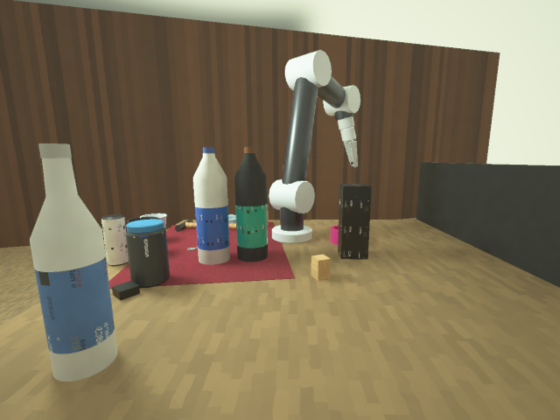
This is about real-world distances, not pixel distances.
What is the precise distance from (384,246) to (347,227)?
0.210m

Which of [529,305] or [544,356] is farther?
[529,305]

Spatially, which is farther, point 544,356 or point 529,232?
point 529,232

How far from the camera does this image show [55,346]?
35.4cm

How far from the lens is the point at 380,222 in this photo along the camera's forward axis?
4.052 ft

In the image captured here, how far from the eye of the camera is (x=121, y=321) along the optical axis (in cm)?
49.6

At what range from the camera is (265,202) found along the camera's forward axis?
2.537ft

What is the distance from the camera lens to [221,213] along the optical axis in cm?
74.6

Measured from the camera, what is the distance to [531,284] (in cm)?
62.3

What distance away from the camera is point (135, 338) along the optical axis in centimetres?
44.9

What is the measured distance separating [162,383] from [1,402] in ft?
0.595

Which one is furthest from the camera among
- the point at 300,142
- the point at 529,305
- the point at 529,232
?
the point at 300,142

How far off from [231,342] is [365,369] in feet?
0.655

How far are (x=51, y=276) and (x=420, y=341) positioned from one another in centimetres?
51.7

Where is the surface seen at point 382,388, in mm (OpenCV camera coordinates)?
(127, 221, 346)

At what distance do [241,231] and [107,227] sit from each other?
0.347m

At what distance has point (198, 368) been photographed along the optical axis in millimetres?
382

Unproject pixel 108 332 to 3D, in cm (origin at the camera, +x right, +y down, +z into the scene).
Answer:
(-23.8, 16.9, 38.7)

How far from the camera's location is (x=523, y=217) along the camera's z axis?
70.1 centimetres

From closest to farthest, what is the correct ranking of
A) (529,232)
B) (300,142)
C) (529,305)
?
(529,305) < (529,232) < (300,142)

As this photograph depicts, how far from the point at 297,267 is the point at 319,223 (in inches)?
20.38

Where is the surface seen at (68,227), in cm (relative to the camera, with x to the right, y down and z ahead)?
(-25.6, 2.1, 34.0)
